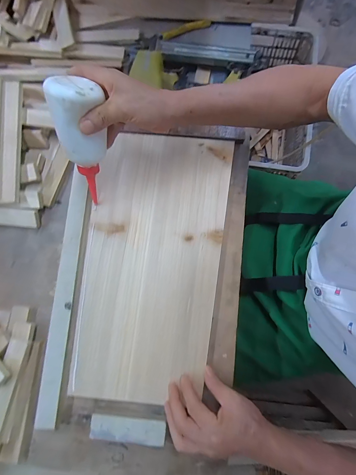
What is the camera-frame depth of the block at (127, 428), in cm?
33.0
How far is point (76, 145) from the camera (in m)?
0.302
